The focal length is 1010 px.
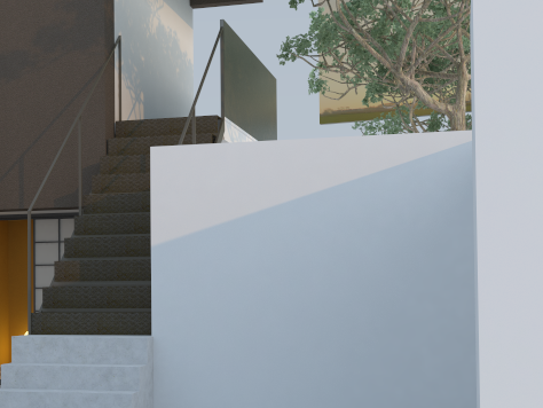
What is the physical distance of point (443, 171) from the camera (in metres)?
7.64

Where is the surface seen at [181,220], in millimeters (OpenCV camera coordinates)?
(-711, 131, 7975)

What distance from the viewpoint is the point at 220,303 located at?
7.86 meters

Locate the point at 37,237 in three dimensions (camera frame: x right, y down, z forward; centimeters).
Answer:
(-265, 38, 1128)

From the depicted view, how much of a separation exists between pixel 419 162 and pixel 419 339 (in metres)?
1.31

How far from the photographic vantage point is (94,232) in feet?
30.6

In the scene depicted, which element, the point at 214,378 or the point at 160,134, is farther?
the point at 160,134

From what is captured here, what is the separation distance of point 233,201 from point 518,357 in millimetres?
4540

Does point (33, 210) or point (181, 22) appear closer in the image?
point (33, 210)

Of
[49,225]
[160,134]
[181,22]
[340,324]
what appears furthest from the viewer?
[181,22]

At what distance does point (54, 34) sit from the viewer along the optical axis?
1060 cm

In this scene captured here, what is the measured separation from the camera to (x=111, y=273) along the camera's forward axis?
8760 mm

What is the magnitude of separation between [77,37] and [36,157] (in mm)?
1331

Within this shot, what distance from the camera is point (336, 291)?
7.71 metres

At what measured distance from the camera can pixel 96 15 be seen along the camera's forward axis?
1053cm

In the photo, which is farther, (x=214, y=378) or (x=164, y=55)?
(x=164, y=55)

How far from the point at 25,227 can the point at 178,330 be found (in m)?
6.90

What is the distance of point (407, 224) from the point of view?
7.66m

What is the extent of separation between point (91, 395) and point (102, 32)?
4478mm

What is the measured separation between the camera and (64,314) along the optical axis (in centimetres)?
827

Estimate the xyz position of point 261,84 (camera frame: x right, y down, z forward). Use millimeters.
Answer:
(-133, -1491, 12811)

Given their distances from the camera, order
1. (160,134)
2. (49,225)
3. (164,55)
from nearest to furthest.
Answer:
(160,134) < (49,225) < (164,55)

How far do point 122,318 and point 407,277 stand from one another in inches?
91.2
